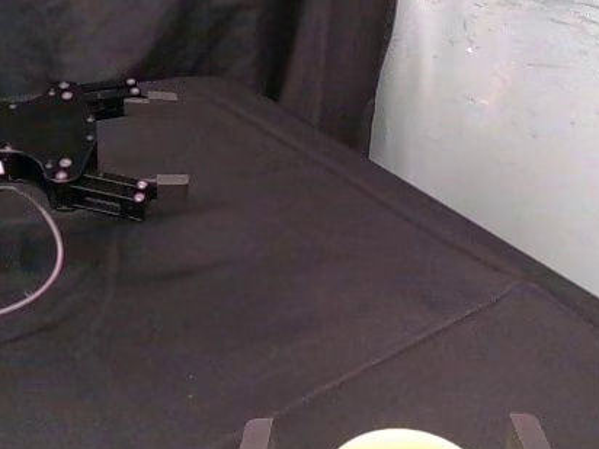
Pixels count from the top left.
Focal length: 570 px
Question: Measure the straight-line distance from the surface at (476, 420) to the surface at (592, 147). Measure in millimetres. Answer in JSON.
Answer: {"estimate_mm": 486}

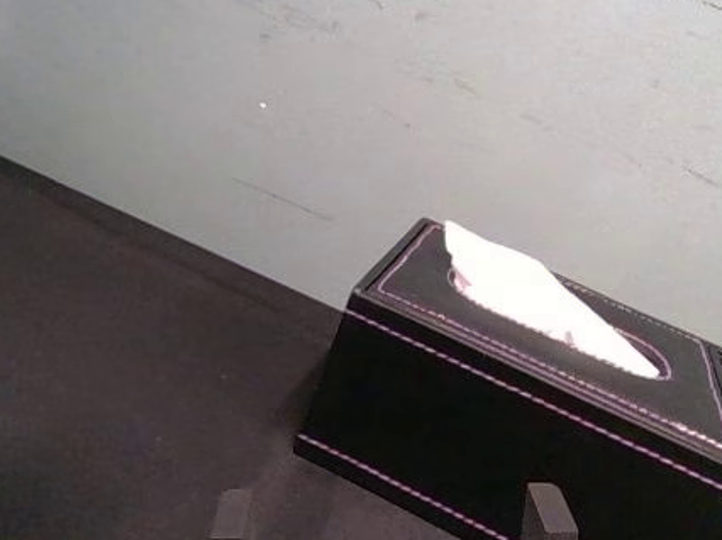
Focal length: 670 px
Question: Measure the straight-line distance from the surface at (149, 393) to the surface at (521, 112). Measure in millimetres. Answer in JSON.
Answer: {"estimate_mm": 442}

